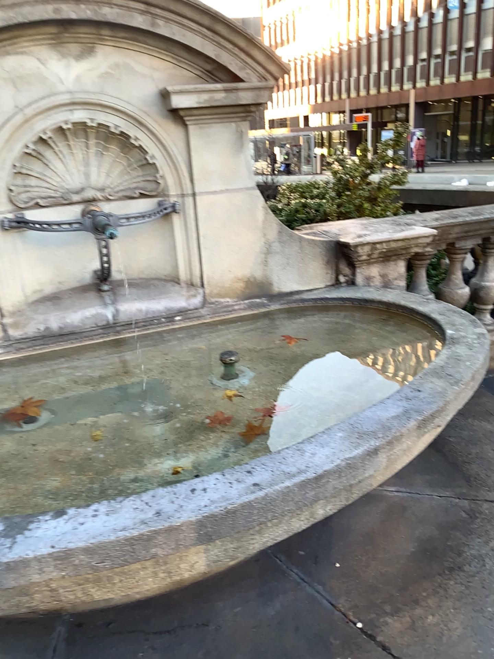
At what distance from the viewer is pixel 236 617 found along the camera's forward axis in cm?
192

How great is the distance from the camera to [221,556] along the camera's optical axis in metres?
1.43

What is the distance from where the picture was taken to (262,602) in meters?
1.97

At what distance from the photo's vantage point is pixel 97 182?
2500mm

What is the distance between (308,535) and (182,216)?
152 centimetres

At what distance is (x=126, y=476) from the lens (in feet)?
4.83

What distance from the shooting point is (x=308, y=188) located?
4523mm

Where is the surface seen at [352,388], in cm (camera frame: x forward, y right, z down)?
(184, 36, 22)

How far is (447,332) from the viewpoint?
7.48 ft

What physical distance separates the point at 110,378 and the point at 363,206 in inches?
93.9

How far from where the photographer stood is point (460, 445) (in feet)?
9.20

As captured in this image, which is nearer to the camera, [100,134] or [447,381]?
[447,381]

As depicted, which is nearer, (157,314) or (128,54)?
(128,54)

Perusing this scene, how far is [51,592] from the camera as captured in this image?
1.31 m

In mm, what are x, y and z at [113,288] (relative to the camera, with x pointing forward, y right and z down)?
(2623, -637, -163)

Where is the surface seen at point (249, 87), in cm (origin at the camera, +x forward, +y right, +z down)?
(237, 2, -102)

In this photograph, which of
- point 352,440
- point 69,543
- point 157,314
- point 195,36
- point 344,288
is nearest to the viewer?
point 69,543

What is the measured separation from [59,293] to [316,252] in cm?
129

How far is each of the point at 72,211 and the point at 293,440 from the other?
4.90ft

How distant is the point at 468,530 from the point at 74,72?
97.5 inches

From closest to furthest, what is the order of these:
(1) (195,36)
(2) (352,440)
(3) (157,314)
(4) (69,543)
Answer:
(4) (69,543) < (2) (352,440) < (1) (195,36) < (3) (157,314)

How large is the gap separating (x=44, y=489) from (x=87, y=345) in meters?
1.20

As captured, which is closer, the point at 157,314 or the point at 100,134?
the point at 100,134
